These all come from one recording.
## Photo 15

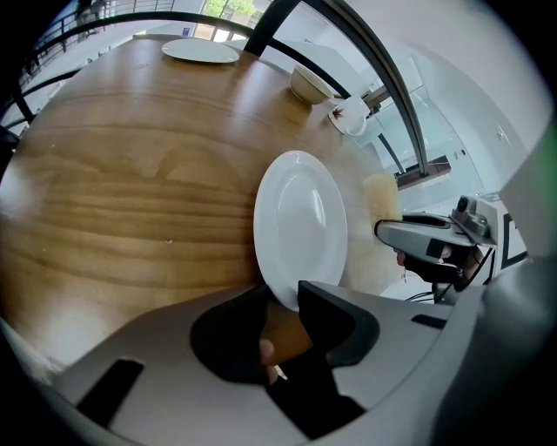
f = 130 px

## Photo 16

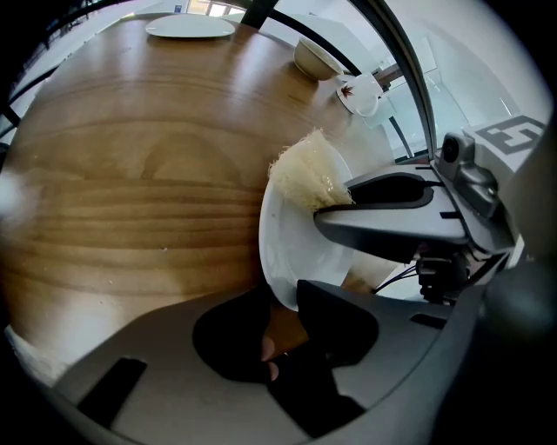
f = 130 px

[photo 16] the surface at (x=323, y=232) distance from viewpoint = 10.2cm
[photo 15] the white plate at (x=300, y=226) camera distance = 13.4cm
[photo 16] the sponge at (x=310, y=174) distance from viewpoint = 9.1cm
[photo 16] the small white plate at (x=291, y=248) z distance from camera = 11.5cm
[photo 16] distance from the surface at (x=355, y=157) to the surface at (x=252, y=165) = 21.0cm
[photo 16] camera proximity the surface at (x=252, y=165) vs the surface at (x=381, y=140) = The surface at (x=252, y=165)
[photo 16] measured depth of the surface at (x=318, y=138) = 8.6cm
